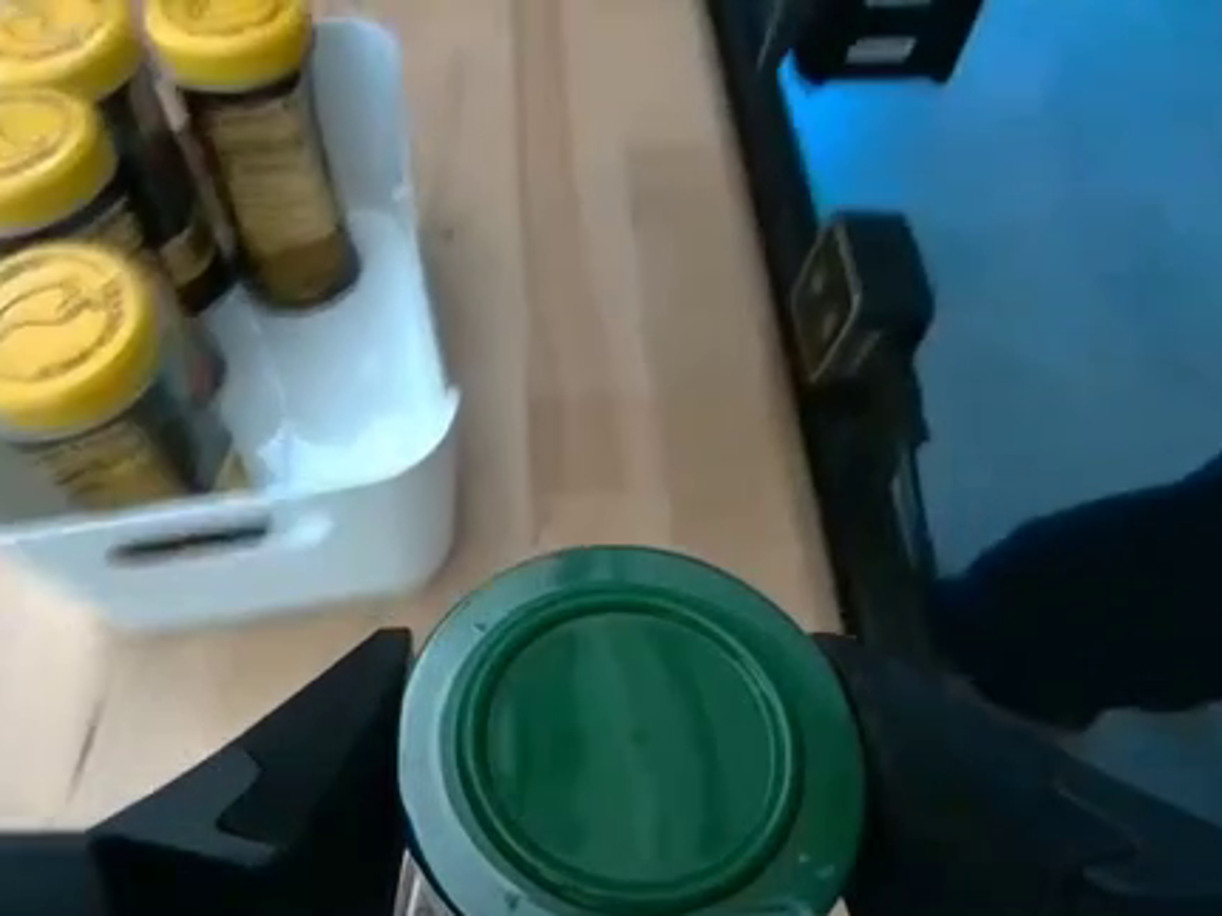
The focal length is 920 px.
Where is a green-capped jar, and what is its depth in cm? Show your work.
Pixel: (636, 769)
Edge pixels: (401, 778), (863, 788)
Size in pixels = √((863 − 401)² + (788 − 778)²) = 462 px
Actual size ≈ 4.3 cm
Depth = focal length × actual size / size in pixels = 920 × 4.3 / 462 = 8.6 cm
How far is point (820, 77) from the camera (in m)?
0.43
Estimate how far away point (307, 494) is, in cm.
22.4
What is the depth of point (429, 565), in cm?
28.5
